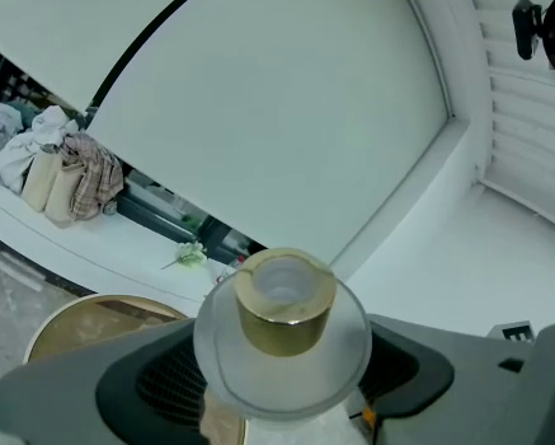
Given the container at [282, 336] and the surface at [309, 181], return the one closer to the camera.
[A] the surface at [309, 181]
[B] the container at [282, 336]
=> B
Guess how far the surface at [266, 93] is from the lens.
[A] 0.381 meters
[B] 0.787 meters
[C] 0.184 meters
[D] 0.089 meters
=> B
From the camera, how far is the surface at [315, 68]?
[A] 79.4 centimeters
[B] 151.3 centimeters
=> A
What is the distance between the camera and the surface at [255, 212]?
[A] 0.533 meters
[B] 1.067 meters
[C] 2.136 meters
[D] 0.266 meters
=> B
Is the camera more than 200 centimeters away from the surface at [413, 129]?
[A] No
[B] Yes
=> A
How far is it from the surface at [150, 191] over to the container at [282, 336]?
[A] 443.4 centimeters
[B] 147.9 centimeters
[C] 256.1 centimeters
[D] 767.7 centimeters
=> B
